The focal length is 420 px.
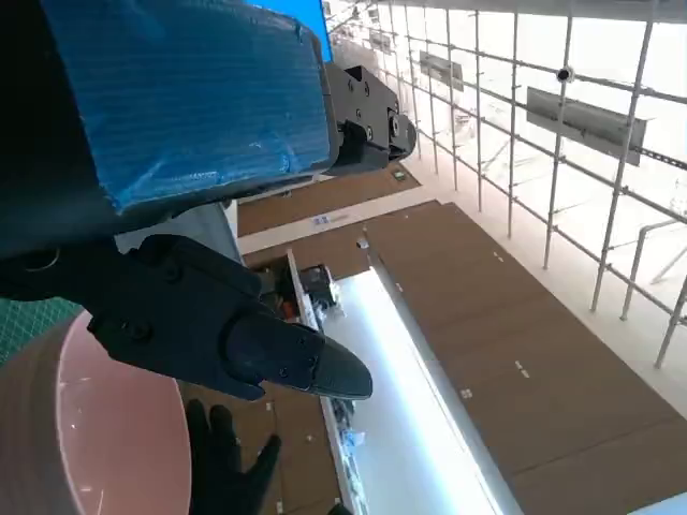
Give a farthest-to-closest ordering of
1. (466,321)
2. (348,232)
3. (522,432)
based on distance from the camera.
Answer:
(348,232) → (466,321) → (522,432)

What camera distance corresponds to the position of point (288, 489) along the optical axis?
83.49 inches

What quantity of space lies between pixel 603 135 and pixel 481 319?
1.459 m

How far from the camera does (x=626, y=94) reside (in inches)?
100.00

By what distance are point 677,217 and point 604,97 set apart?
0.876 meters

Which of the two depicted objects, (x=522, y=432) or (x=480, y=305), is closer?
(x=522, y=432)

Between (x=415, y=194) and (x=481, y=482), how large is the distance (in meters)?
2.902

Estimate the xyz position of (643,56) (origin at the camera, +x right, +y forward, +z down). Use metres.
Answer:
(1.691, 2.339, -1.145)

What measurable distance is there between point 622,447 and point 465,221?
211.6 cm

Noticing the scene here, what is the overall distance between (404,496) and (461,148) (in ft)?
11.025

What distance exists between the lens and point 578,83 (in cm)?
283.5

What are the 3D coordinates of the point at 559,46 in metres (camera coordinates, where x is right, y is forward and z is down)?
(1.511, 2.893, -1.484)

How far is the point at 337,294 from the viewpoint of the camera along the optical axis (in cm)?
342.9

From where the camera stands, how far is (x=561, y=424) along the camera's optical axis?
2.172 meters

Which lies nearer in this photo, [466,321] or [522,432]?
[522,432]

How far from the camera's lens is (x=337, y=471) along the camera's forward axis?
2.170 m

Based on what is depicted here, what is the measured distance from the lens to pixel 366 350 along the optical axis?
300.9cm

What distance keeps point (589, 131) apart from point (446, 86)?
1828 millimetres

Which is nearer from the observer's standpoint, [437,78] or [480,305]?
[480,305]

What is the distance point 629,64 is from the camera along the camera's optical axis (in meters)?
2.470

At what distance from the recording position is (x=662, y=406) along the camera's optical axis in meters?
2.183

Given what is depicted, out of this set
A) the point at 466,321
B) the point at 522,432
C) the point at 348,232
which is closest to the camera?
the point at 522,432

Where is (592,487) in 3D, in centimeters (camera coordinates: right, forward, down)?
(115.4, 192.3, 105.0)
